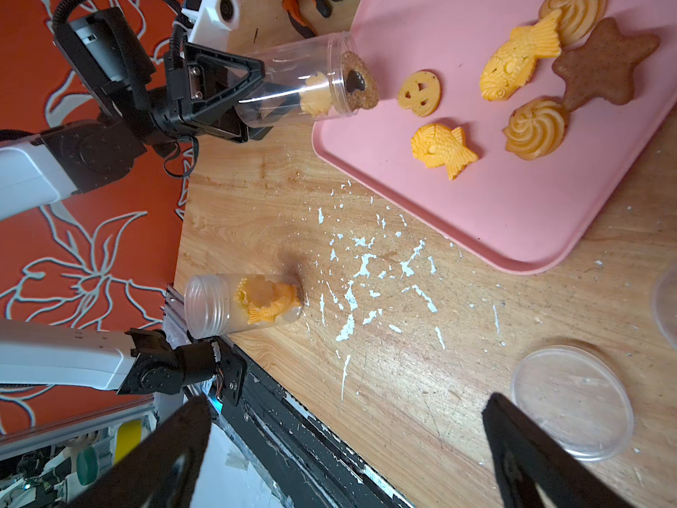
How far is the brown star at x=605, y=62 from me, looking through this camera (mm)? It's roughly 173 mm from the lens.
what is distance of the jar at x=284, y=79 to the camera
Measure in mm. Somewhere near 286 mm.
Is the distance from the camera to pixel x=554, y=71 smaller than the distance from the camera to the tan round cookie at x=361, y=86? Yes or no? yes
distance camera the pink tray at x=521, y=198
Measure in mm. Somewhere near 216 mm.
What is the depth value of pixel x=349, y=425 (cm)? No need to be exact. Estimated at 32 cm.
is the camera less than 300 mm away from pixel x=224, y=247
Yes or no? no
